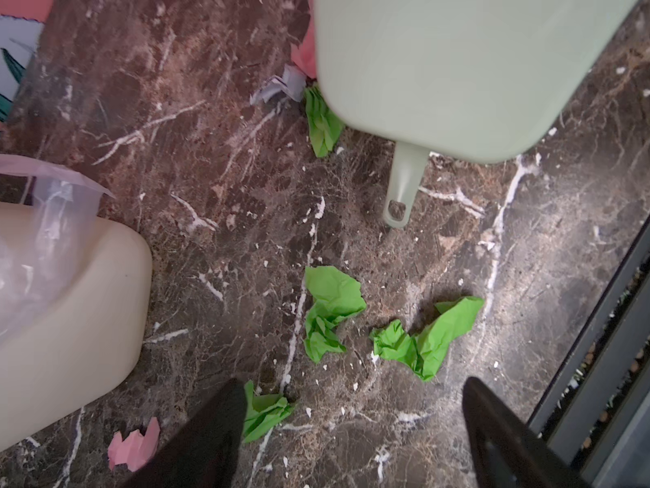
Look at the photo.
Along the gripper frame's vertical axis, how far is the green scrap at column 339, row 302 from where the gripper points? Down 8.1cm
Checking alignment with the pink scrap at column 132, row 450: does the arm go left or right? Left
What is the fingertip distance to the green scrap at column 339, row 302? Approx. 16.6cm
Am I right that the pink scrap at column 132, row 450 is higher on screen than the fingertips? No
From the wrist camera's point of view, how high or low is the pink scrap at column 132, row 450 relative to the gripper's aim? Down 24.8cm
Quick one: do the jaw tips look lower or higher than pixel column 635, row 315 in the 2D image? Lower
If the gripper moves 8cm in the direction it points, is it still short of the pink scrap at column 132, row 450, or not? Yes
